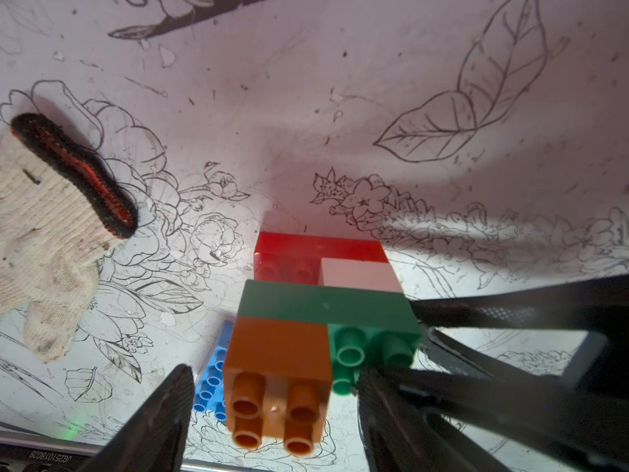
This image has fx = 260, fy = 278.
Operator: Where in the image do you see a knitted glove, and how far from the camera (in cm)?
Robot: [7, 229], 12 cm
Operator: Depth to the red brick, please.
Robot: Approximately 13 cm.
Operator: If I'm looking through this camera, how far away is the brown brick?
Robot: Approximately 8 cm.
